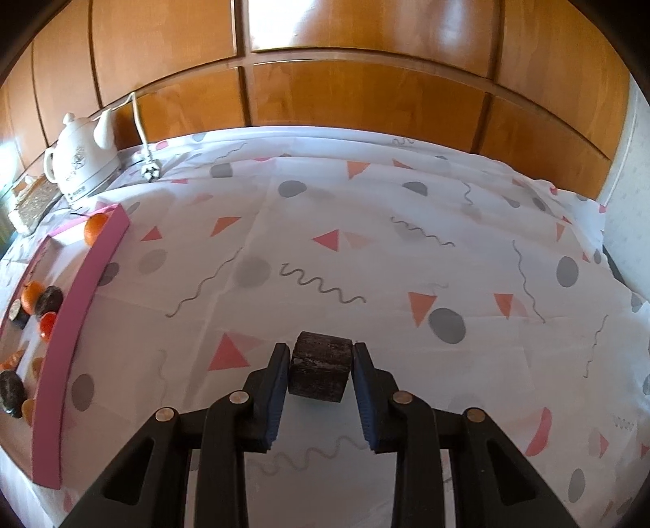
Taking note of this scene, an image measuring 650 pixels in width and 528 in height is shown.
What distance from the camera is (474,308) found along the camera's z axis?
0.170m

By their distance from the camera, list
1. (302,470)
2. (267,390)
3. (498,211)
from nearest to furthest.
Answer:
(267,390) < (302,470) < (498,211)

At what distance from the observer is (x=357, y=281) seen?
186 mm

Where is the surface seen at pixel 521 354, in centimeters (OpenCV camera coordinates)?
(15.5, 5.5, 13.9)

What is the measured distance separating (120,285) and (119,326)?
0.047 metres

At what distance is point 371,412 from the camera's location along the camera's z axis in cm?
7.1

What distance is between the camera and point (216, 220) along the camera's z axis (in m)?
0.230

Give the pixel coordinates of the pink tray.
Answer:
[77, 317]

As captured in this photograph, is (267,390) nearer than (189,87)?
Yes

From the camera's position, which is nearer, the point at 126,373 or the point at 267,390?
the point at 267,390

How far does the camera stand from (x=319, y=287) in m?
0.183

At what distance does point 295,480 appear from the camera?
99 millimetres

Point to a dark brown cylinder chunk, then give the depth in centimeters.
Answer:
(320,366), 10.9 centimeters

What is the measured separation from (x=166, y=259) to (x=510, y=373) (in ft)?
0.975

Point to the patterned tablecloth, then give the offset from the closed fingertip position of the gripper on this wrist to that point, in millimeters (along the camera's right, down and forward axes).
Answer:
[366,252], offset (38, -62, 76)

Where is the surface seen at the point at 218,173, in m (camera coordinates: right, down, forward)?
(-0.124, -0.135, 0.268)

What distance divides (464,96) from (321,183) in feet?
0.927

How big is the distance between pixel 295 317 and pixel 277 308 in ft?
0.047

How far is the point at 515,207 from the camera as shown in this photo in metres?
0.228

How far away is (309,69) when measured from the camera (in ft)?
0.888
